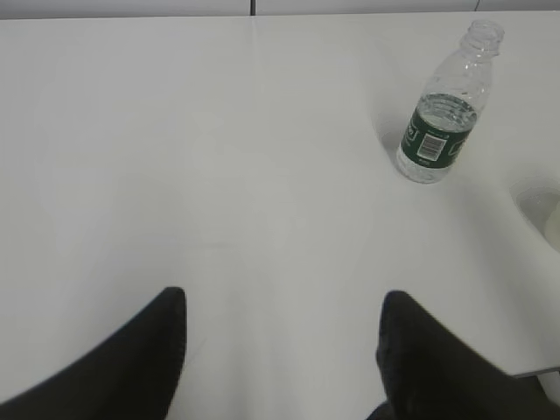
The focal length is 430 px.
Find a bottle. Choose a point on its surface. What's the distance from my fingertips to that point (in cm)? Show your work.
Where the fingertips would meet: pixel (288, 308), depth: about 12.0 cm
Bottle: pixel (453, 98), depth: about 40.3 cm
Forward = object depth - fingertip depth = 40.3 - 12.0 = 28.3 cm
Right of the fingertips: about 15.9 cm
Down from the fingertips: about -12.2 cm
Distance = sqrt(forward^2 + right^2 + down^2) = sqrt(28.3^2 + 15.9^2 + (-12.2)^2) = 34.7 cm
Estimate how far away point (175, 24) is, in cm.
65.6
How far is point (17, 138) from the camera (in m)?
0.48
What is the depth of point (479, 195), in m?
0.47
